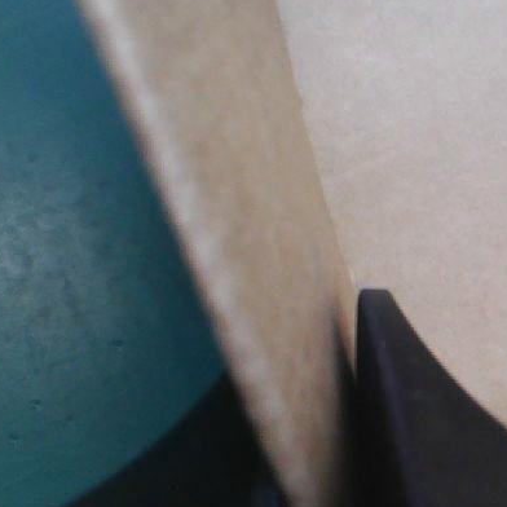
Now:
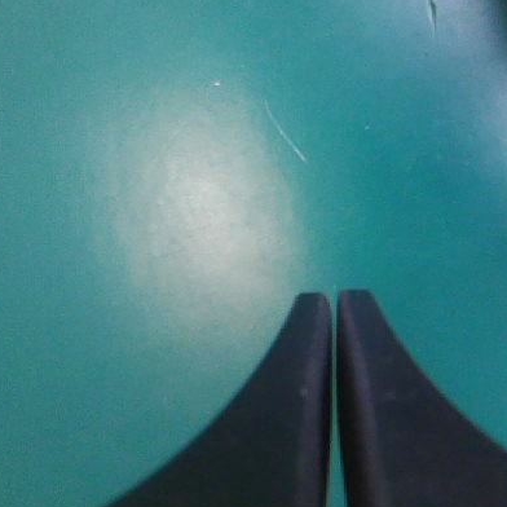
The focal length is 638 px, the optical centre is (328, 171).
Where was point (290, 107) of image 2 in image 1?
out of view
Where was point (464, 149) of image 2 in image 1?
out of view
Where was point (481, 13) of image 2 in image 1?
out of view
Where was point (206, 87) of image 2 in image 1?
out of view
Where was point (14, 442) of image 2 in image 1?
out of view
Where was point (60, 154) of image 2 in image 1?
out of view
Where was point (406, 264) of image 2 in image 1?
out of view
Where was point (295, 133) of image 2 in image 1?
out of view
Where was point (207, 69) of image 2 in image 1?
out of view
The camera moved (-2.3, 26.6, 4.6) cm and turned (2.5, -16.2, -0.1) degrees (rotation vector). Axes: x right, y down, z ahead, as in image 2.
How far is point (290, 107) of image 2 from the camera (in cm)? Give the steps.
Match in image 1: out of view, so can't triangulate
Estimated depth: about 18.5 cm
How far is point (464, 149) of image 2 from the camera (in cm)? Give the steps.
Match in image 1: out of view, so can't triangulate
Estimated depth: about 17.8 cm
